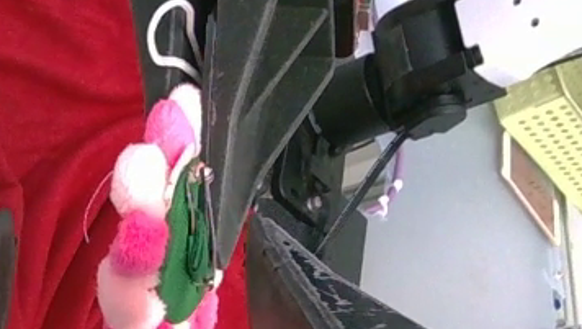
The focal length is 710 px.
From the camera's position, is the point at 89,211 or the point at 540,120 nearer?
the point at 89,211

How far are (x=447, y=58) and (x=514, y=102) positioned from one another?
0.461 meters

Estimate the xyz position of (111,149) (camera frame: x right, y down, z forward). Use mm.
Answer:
(-101, -8, 387)

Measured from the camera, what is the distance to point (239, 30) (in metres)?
0.171

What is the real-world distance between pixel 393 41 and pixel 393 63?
0.015 m

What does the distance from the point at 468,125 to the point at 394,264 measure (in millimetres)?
285

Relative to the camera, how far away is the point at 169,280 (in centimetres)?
15.1

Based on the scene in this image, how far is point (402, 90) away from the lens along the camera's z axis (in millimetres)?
508

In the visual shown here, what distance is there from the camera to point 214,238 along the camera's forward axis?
0.582 ft

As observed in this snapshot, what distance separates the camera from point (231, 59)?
6.78 inches

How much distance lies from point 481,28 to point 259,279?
389mm

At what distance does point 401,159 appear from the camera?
679 mm

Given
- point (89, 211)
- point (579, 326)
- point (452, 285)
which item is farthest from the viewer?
point (579, 326)

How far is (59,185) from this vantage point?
0.343 meters

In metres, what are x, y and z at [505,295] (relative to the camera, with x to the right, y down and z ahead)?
(0.219, 0.136, 0.796)

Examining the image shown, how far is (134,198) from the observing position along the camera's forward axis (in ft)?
0.478

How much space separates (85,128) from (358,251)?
27.4 centimetres

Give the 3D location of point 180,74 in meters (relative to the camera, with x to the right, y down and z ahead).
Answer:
(-0.028, -0.022, 0.173)

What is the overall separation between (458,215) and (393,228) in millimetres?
141

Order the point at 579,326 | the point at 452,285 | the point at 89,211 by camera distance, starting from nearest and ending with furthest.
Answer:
the point at 89,211 → the point at 452,285 → the point at 579,326

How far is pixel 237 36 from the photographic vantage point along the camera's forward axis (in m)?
0.171

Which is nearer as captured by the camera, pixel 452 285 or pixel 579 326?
pixel 452 285
